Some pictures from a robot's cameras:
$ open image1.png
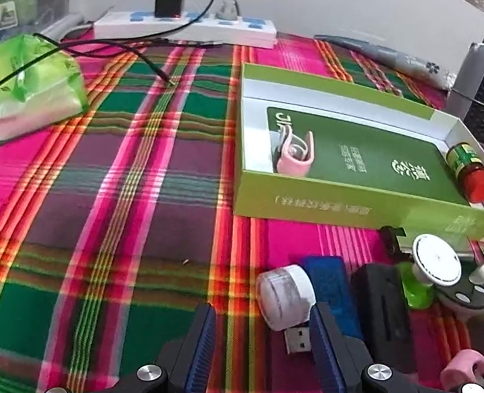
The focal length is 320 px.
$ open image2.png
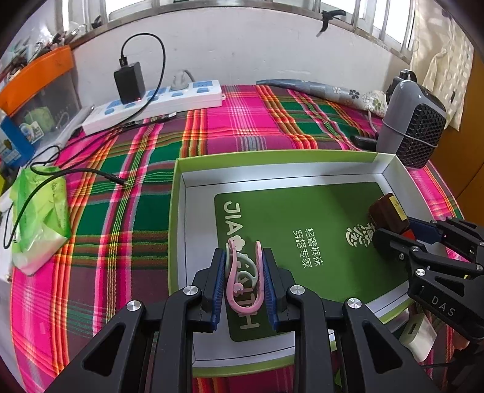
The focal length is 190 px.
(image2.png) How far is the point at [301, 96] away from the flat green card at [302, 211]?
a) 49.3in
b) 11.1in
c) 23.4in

b) 11.1in

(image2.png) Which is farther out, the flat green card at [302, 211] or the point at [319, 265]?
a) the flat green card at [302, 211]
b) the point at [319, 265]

a) the flat green card at [302, 211]

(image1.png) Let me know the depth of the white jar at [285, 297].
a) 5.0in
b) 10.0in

a) 5.0in

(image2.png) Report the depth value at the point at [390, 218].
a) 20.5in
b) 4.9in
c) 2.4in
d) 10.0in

b) 4.9in

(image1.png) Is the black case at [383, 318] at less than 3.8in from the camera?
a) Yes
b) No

b) No

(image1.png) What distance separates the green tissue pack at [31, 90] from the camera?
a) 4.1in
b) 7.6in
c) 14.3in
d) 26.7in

b) 7.6in

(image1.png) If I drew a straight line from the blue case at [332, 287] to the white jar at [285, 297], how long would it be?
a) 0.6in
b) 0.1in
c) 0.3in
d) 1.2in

d) 1.2in

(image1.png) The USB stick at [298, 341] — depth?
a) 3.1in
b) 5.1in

b) 5.1in

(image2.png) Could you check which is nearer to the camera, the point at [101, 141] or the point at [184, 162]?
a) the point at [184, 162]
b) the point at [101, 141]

a) the point at [184, 162]

